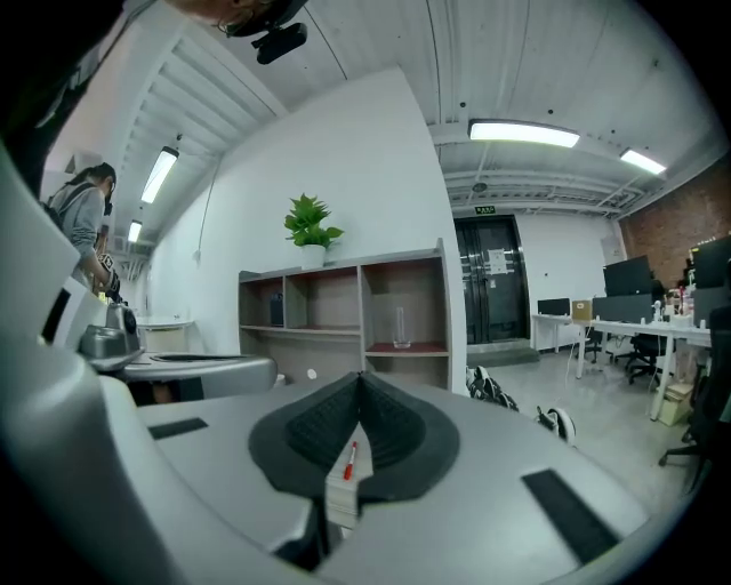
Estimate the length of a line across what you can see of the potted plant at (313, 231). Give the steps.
True size: about 22.4 cm
Edges: (297, 199), (325, 254)
Size in the image = sqrt((325 - 297)^2 + (254 - 199)^2) = 62 px
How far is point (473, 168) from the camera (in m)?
1.787
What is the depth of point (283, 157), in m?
0.863
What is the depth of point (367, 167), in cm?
67.9
